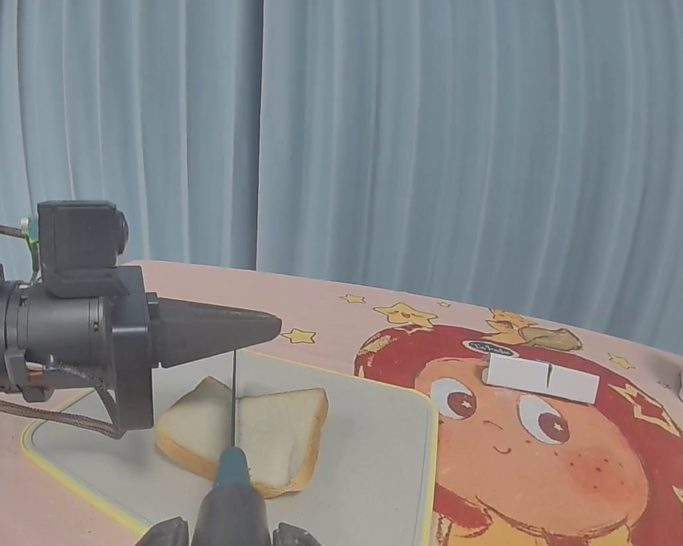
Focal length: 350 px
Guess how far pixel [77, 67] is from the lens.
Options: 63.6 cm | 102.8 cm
102.8 cm
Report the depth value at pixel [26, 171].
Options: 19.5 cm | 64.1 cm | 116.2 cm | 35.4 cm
116.2 cm
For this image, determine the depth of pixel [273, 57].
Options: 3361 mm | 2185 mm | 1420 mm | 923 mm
923 mm
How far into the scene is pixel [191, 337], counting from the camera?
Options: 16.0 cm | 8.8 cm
16.0 cm
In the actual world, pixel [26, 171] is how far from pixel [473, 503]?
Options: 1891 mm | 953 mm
1891 mm
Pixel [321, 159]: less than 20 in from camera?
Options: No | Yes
No
